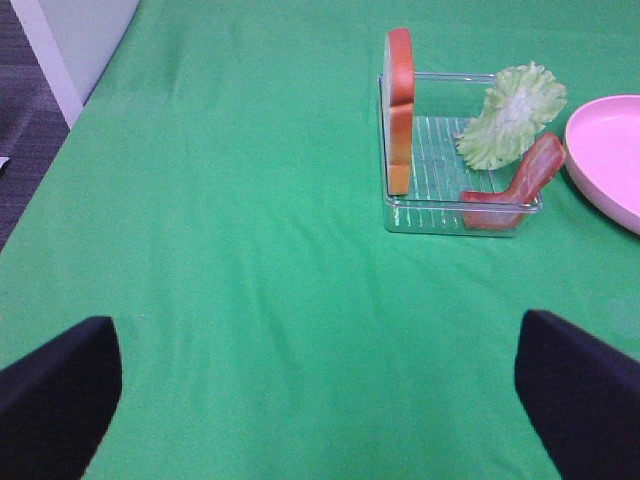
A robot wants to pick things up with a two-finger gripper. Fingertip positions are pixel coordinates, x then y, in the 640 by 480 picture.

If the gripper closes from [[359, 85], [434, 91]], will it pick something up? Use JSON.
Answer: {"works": true}

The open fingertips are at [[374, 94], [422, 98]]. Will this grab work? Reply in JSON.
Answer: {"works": true}

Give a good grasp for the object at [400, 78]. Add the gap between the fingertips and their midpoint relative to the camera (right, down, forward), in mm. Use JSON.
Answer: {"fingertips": [[371, 76], [421, 89]], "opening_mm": 47, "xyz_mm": [69, -120, 438]}

